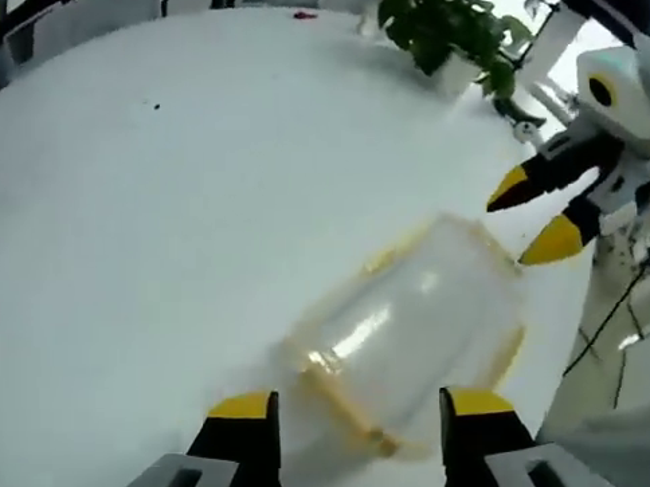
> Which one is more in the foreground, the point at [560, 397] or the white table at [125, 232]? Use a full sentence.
In this photo, of the point at [560, 397] and the white table at [125, 232], the one closer to the camera is the white table at [125, 232].
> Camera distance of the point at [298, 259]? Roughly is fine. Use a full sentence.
In this image, the depth of the point at [298, 259] is roughly 240 millimeters.
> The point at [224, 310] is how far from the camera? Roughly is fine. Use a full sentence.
From where the picture was taken, the point at [224, 310] is about 201 millimeters away.
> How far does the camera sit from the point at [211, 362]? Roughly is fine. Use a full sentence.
The range from the camera to the point at [211, 362] is 178 millimeters.
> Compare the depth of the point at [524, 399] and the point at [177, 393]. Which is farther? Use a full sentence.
Of the point at [524, 399] and the point at [177, 393], the one with the larger depth is the point at [524, 399].
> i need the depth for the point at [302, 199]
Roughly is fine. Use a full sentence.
From where the picture was taken, the point at [302, 199] is about 277 millimeters away.
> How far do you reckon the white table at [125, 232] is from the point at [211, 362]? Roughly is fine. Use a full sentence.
As the crow flies, the white table at [125, 232] to the point at [211, 362] is 140 millimeters.
